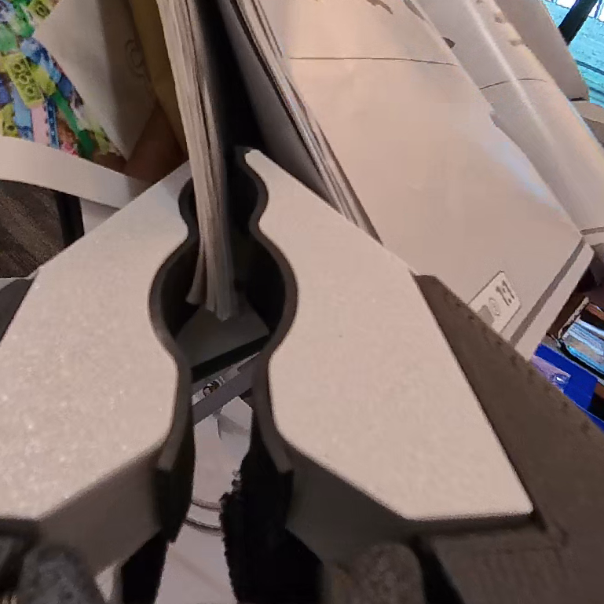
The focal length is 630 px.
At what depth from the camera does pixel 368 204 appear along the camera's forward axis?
17.8 cm

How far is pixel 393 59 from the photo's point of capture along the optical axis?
22.2cm

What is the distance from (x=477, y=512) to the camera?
2.74 inches

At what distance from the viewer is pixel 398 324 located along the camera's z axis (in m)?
0.089

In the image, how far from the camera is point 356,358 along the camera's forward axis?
0.277 ft

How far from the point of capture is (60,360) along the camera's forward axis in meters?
0.079
